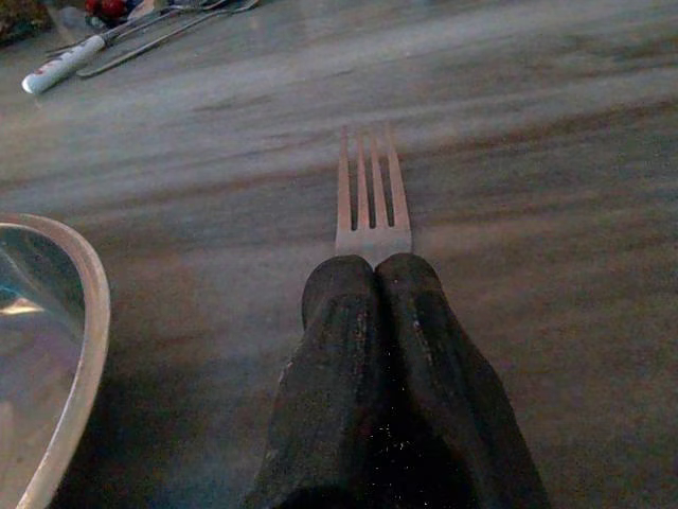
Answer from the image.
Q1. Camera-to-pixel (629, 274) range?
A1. 10.2 cm.

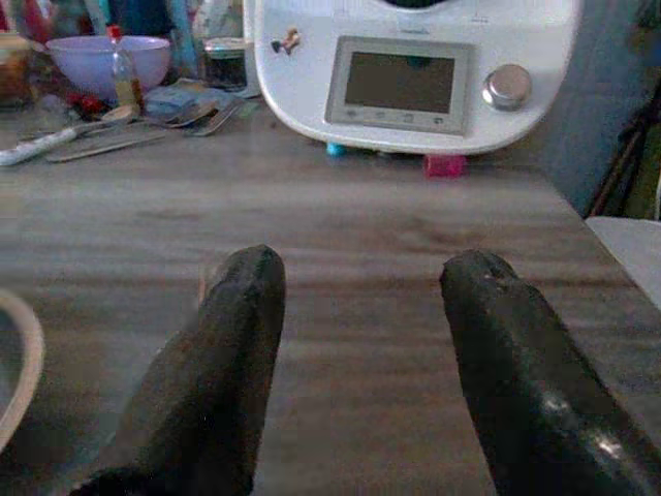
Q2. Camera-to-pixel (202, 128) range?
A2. 43.6 cm.

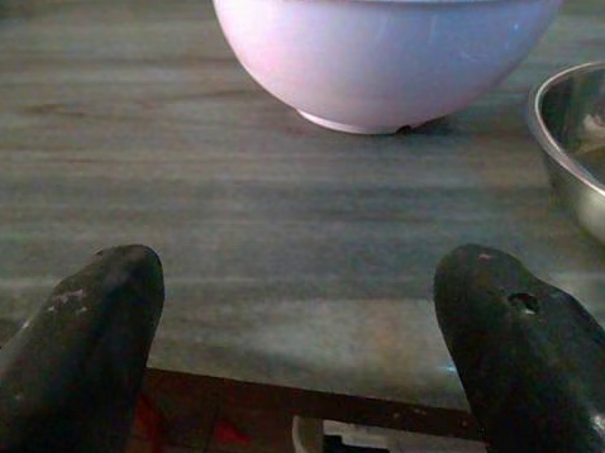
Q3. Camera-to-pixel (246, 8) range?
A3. 18.2 cm.

